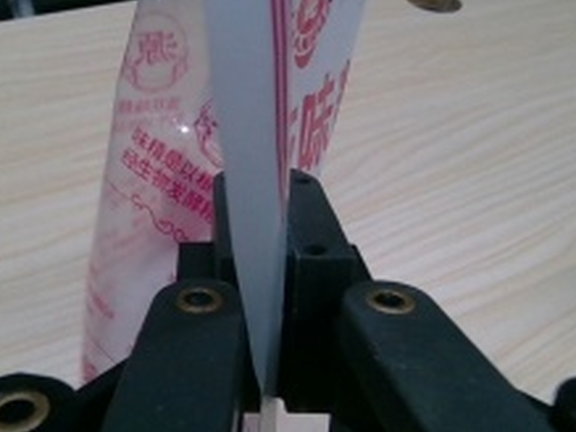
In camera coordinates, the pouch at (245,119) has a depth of 3 inches.
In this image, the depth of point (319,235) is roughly 4 inches.
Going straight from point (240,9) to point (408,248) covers 10 inches.
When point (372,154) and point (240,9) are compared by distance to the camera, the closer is point (240,9).
